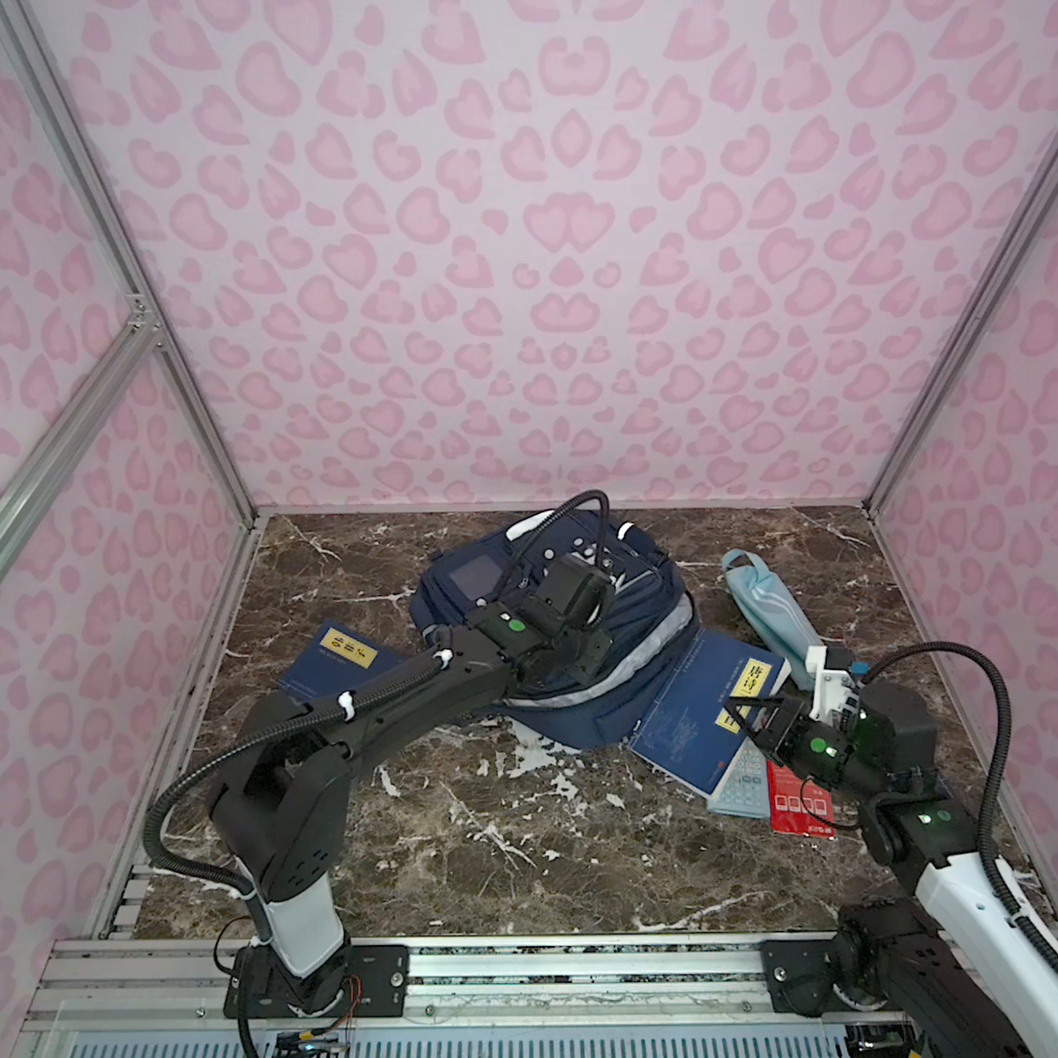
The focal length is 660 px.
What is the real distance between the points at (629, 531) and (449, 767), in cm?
47.4
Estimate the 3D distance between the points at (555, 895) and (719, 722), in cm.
29.3
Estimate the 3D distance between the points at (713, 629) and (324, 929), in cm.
71.2
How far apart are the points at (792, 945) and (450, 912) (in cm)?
40.3
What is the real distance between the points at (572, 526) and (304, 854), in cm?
74.4
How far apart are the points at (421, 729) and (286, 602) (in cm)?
64.2
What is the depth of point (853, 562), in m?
1.147
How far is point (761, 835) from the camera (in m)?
0.854
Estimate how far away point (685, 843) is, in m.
0.851
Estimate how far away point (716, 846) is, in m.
0.845
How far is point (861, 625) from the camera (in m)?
1.061
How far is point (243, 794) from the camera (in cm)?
47.5
